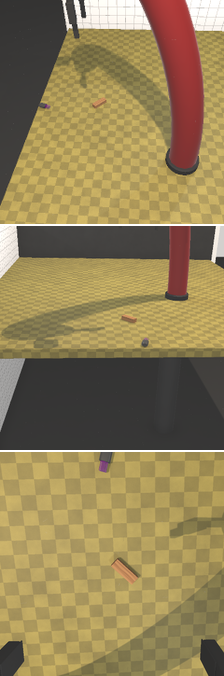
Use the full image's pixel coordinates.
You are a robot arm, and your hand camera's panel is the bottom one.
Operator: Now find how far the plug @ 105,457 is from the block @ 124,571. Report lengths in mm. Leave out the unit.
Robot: 185
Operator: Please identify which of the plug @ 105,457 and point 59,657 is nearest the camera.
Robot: plug @ 105,457
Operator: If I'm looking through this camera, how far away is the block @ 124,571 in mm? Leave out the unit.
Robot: 401
